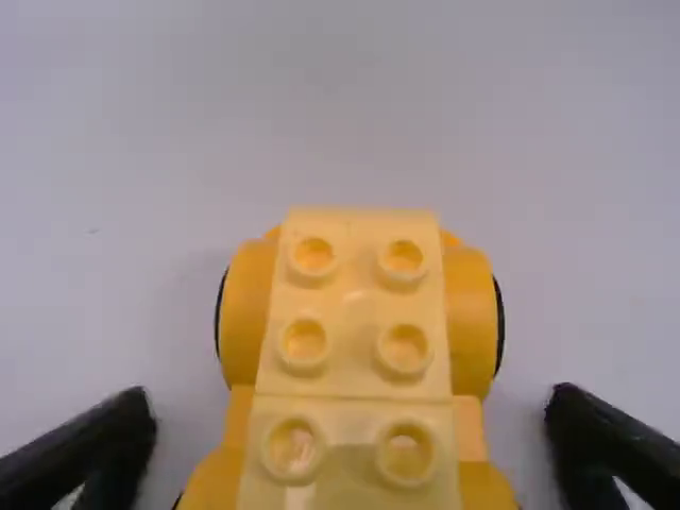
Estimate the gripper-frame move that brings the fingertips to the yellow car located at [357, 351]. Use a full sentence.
Getting the fingertips onto the yellow car located at [357, 351] requires moving 0.1 cm to the right, 2.7 cm up and 1.3 cm back.

